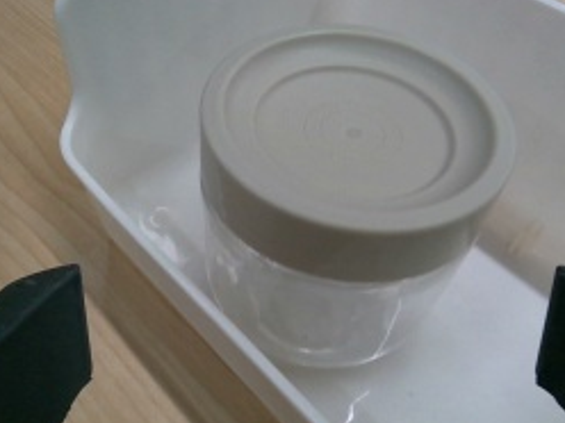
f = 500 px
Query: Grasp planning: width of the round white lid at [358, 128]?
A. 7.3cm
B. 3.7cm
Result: A
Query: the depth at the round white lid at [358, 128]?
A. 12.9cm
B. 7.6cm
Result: A
